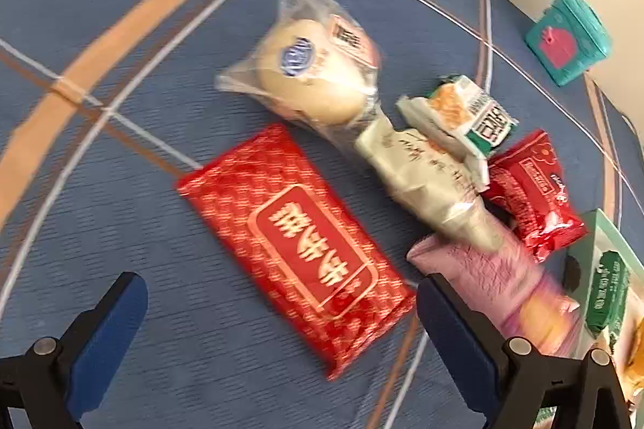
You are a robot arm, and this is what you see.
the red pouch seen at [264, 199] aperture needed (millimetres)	53
